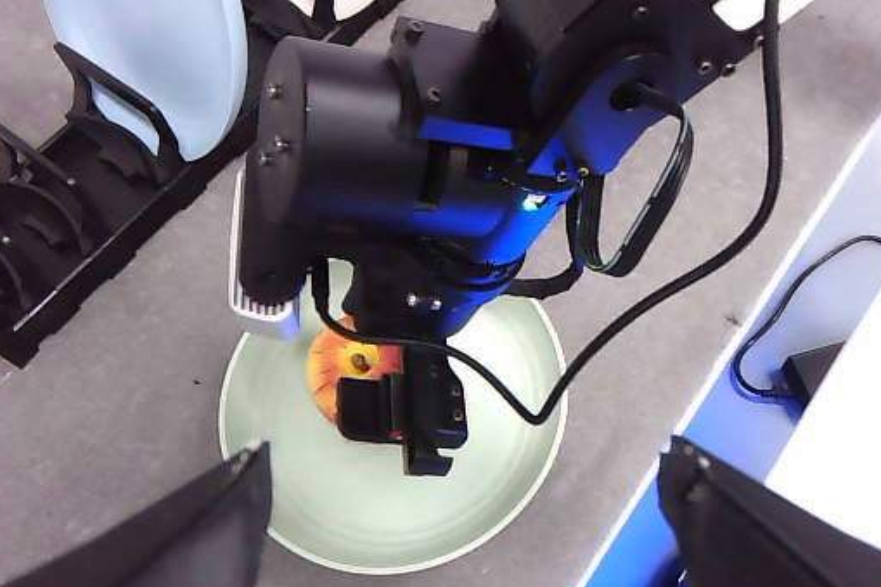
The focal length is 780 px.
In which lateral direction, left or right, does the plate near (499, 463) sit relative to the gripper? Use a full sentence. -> Aligning the TCP with the plate near (499, 463) requires a shift to the right.
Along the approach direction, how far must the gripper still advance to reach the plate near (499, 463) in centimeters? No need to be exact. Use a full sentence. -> In the gripper's forward direction, the gap from the tips to the plate near (499, 463) measures 27 cm.
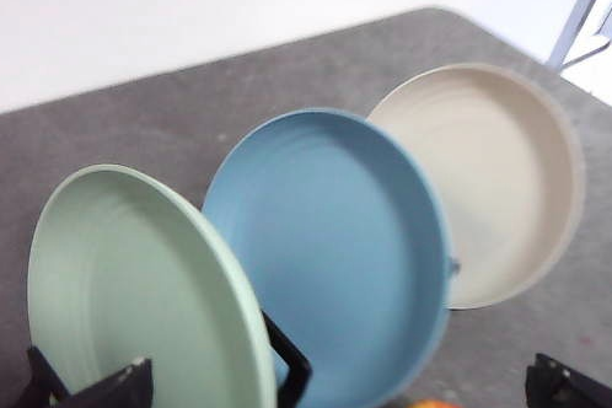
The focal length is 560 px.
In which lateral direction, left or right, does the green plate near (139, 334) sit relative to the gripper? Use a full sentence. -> Aligning the TCP with the green plate near (139, 334) requires a shift to the left.
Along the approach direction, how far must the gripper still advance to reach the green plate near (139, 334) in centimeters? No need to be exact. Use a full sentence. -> In the gripper's forward direction, the gap from the tips to the green plate near (139, 334) measures 17 cm.
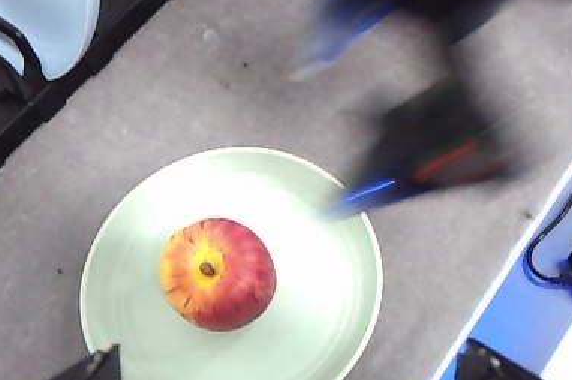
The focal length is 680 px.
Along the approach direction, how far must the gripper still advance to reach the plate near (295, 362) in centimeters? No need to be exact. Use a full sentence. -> In the gripper's forward direction, the gap from the tips to the plate near (295, 362) measures 26 cm.
